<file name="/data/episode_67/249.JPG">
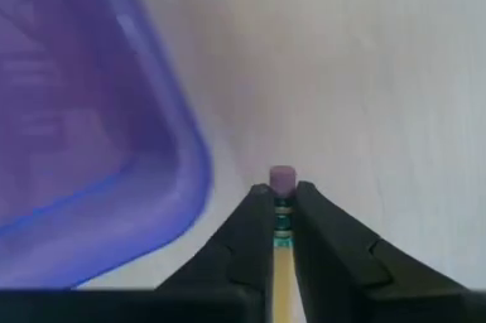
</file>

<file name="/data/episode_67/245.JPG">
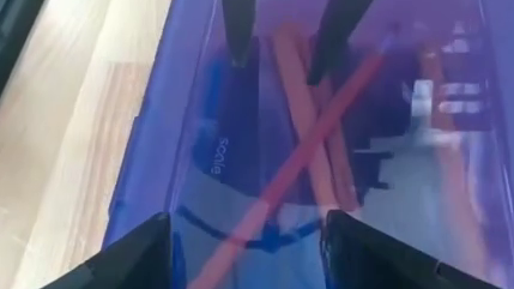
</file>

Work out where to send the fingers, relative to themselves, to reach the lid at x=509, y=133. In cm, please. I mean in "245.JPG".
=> Right 11.3 centimetres, up 1.2 centimetres, forward 6.3 centimetres.
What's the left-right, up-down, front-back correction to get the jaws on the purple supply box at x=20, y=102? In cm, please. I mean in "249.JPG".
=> Left 7.4 centimetres, up 2.4 centimetres, forward 2.0 centimetres.
